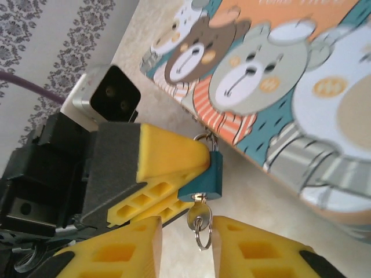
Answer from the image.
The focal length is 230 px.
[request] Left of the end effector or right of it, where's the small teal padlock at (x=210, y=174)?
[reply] right
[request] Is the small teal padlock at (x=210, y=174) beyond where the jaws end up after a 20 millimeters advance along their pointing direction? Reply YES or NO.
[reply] YES
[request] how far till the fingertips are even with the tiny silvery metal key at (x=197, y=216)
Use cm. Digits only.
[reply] 1.8
